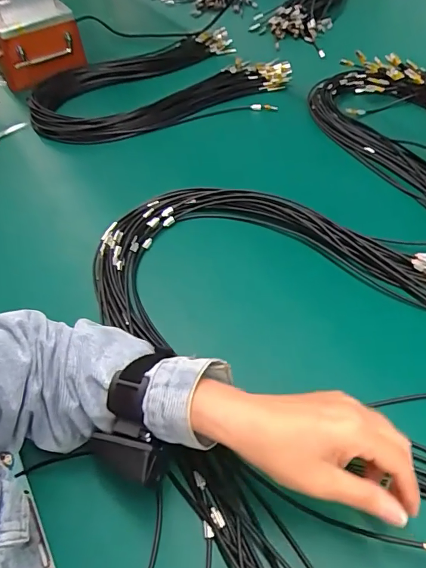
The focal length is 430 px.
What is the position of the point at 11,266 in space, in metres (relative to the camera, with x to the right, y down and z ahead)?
(-0.420, -0.035, 0.892)

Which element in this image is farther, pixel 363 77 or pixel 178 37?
pixel 178 37

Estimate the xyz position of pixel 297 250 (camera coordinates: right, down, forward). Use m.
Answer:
(0.109, -0.043, 0.554)

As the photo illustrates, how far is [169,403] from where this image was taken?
314 millimetres

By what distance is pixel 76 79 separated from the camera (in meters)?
0.86

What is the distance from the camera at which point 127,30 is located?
3.541 ft

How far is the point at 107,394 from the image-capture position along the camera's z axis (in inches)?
13.69

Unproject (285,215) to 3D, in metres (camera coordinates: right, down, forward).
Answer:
(0.096, -0.091, 0.568)

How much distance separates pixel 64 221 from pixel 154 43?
0.51 m

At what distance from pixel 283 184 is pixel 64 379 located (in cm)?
59.9

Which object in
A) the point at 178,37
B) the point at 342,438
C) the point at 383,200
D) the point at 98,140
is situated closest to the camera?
the point at 342,438

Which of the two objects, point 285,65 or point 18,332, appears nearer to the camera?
point 18,332

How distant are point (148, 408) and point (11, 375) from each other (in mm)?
114

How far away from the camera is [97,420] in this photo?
35.5 cm

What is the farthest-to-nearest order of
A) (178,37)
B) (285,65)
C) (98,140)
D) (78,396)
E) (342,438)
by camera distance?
(178,37), (285,65), (98,140), (78,396), (342,438)

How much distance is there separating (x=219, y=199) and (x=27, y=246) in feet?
1.60

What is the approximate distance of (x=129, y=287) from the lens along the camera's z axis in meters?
0.52

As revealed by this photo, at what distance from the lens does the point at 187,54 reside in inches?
38.56

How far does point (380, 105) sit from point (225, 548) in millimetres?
759

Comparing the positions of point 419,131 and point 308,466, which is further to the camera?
point 419,131

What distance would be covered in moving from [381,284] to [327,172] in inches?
12.27

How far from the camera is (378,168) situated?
2.150ft

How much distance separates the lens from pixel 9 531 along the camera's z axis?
292 millimetres
